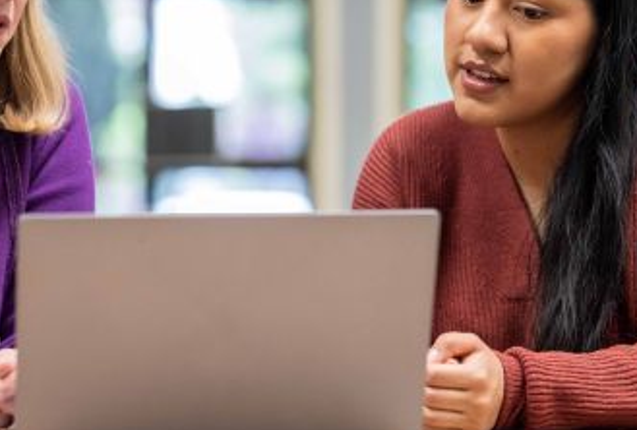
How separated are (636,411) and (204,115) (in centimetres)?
933

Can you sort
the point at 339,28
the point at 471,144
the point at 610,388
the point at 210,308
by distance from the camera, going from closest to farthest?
1. the point at 210,308
2. the point at 610,388
3. the point at 471,144
4. the point at 339,28

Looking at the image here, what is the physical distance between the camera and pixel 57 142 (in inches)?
82.1

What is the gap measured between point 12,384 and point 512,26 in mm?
695

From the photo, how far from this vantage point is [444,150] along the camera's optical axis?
84.0 inches

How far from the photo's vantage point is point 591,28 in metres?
2.02

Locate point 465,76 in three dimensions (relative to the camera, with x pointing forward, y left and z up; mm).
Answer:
(1999, -160, 151)

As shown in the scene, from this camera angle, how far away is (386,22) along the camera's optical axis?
1107 centimetres

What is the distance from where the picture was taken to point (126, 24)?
36.4 ft

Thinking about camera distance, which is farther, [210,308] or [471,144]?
[471,144]

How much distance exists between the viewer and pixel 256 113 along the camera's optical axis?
11.1m

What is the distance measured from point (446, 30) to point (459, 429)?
1.64 feet

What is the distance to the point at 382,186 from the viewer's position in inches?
84.4

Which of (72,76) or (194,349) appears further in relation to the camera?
(72,76)

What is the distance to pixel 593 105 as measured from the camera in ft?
6.63

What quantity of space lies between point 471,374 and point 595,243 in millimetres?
314

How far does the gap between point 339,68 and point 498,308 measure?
906 centimetres

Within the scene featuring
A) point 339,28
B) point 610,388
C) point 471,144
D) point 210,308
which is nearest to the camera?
point 210,308

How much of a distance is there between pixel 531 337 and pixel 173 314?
679mm

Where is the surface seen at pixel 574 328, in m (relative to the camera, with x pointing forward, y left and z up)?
(1.97, -0.27, -0.12)

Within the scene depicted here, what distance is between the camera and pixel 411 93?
11.2 m

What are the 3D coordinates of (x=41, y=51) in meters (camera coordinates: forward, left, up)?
(2.08, 0.32, 0.19)
